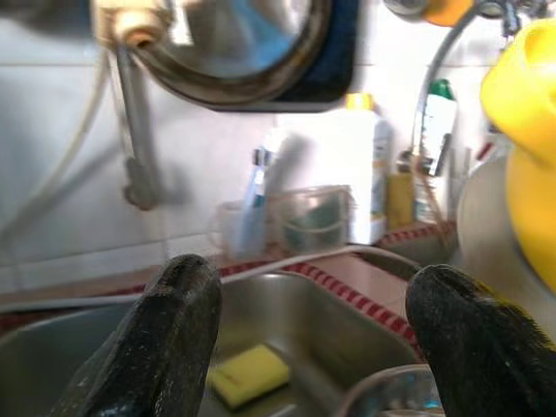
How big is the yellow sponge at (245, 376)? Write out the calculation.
True span ~ 9.6 cm
Endpoints: (217, 391), (280, 359)
Span in the image = sqrt((280 - 217)**2 + (391 - 359)**2) = 71 px
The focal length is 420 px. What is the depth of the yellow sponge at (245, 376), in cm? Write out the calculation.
Distance = focal length * true span / span in the image = 420 * 9.6 / 71 = 56.8 cm
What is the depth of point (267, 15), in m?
0.50
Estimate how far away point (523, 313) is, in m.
0.07
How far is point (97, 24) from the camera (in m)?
0.35
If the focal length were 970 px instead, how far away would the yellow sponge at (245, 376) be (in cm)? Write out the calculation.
Distance = focal length * true span / span in the image = 970 * 9.6 / 71 = 131.2 cm
